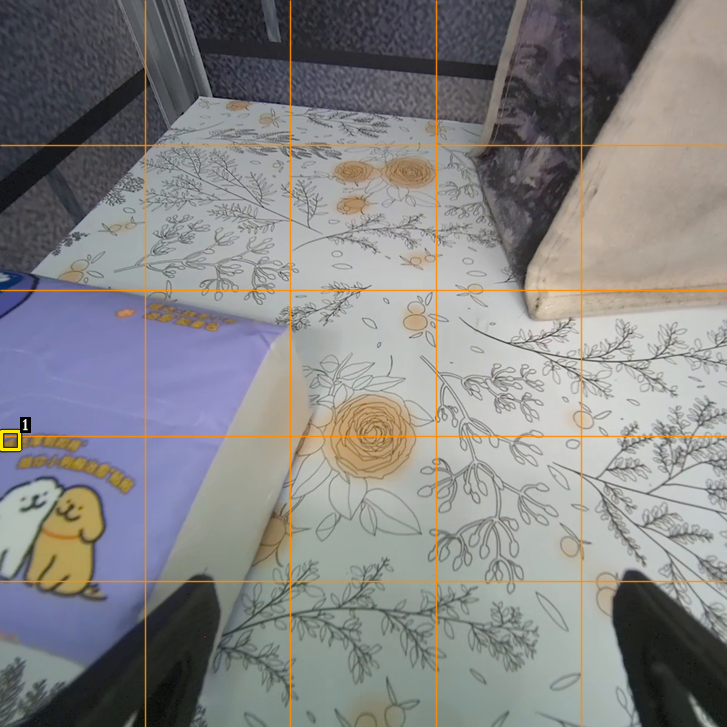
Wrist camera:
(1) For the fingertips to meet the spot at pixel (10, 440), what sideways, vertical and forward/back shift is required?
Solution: Left by 10.4 centimeters, up by 2.3 centimeters, forward by 2.3 centimeters
